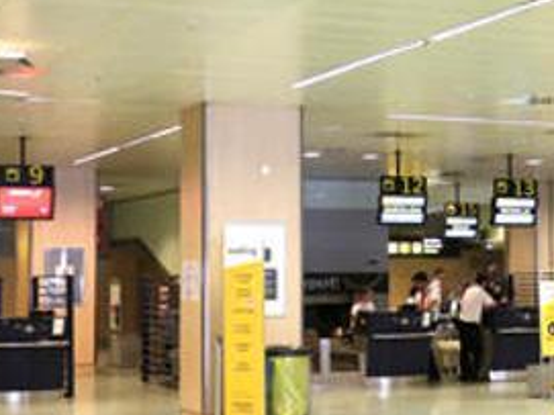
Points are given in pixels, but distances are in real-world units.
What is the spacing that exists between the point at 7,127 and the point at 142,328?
6.91 metres

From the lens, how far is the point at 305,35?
1041cm

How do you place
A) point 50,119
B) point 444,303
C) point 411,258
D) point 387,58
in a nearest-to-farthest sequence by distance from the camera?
1. point 387,58
2. point 50,119
3. point 444,303
4. point 411,258

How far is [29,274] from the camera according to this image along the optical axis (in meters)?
22.5

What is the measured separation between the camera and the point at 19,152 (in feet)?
64.5

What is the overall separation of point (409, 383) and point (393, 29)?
1043 centimetres

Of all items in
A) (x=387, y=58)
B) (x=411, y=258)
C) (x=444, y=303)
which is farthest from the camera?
(x=411, y=258)

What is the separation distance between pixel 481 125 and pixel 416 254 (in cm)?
1444

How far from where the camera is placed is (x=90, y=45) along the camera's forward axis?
1100cm

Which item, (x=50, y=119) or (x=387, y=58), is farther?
(x=50, y=119)

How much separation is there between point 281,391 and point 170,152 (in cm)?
730

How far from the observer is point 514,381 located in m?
19.6

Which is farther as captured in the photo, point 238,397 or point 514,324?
point 514,324

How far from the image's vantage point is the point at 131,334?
26.2 m

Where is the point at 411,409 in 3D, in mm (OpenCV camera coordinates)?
(1675, 2504, 15706)

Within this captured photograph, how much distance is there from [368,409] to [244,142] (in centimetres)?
382

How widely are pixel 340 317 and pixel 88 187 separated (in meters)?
8.25

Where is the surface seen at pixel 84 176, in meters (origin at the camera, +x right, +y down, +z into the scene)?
(-3.28, -0.53, 22.59)

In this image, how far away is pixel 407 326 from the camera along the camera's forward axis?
773 inches

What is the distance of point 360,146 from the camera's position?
1996cm

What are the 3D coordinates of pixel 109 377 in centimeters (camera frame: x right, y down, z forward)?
(-287, 294, 2265)

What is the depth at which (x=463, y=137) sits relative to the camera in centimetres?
1852
